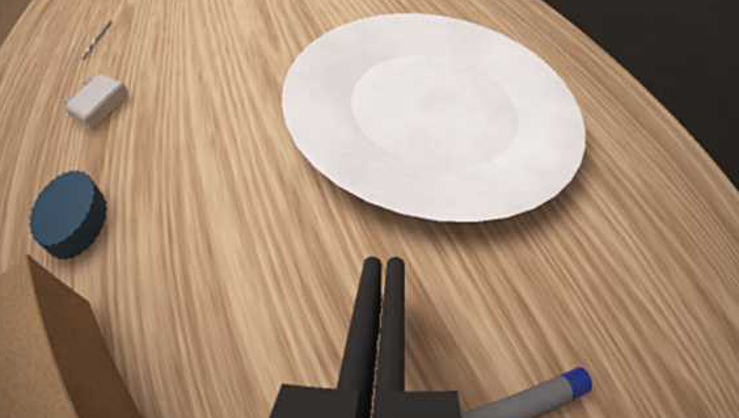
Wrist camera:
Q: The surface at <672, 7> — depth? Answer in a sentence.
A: Measured from the camera, the surface at <672, 7> is 25 cm away.
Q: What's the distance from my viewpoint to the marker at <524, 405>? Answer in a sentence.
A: From where the picture was taken, the marker at <524, 405> is about 13 cm away.
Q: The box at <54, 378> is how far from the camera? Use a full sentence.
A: The distance between the camera and the box at <54, 378> comes out to 9 cm.
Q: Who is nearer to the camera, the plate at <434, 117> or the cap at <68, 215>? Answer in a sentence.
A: Of the plate at <434, 117> and the cap at <68, 215>, the camera is closer to the cap.
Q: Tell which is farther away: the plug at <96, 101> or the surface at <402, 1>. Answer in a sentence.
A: Of the plug at <96, 101> and the surface at <402, 1>, the one with the larger depth is the surface at <402, 1>.
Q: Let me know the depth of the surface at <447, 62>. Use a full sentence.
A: The distance between the camera and the surface at <447, 62> comes out to 26 cm.
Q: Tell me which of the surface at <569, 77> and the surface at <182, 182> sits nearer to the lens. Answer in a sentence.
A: When the surface at <569, 77> and the surface at <182, 182> are compared by distance to the camera, the closer is the surface at <182, 182>.
